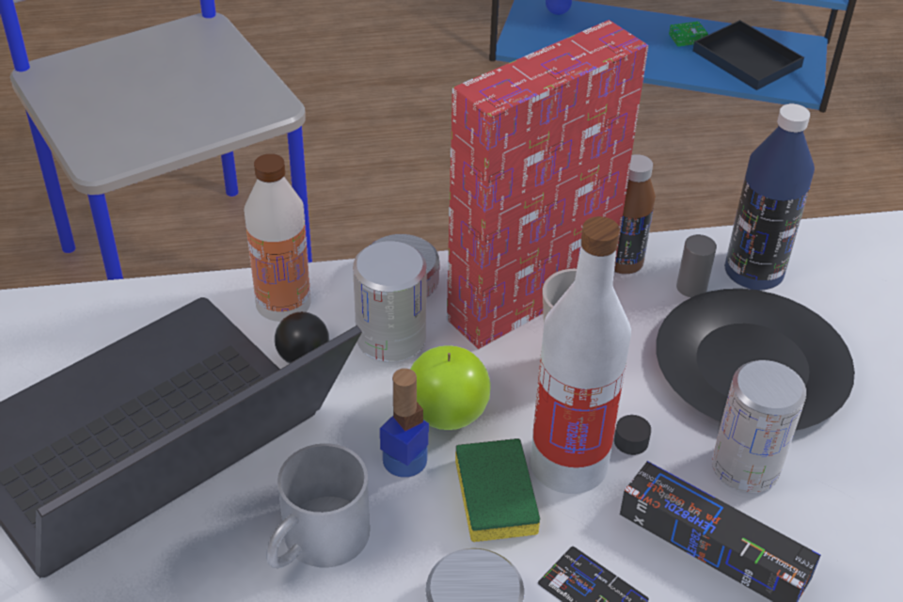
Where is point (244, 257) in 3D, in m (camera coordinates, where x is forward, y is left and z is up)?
(2.695, 0.444, 0.094)

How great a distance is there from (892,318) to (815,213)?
1.516 meters

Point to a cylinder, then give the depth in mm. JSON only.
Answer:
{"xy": [404, 392], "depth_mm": 1137}

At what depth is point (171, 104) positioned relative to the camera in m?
2.306

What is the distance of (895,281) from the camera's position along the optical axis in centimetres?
141.9

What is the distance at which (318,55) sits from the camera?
10.657 feet

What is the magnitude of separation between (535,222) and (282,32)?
7.289ft

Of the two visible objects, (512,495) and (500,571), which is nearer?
(500,571)

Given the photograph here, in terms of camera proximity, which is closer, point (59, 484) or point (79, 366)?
point (59, 484)

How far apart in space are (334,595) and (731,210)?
1.934 metres

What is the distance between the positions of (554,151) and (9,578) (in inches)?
24.93

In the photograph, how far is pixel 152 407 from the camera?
1247mm

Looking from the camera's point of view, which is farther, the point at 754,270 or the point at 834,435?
the point at 754,270

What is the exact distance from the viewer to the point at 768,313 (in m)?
1.364

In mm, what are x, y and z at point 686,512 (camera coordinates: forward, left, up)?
(1138, -212, -191)

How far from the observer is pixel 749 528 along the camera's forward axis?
112.6cm

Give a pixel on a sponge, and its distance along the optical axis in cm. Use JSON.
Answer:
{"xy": [497, 490], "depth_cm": 116.9}

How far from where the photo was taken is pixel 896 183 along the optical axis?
2.920 m

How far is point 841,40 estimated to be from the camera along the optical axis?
2972 millimetres
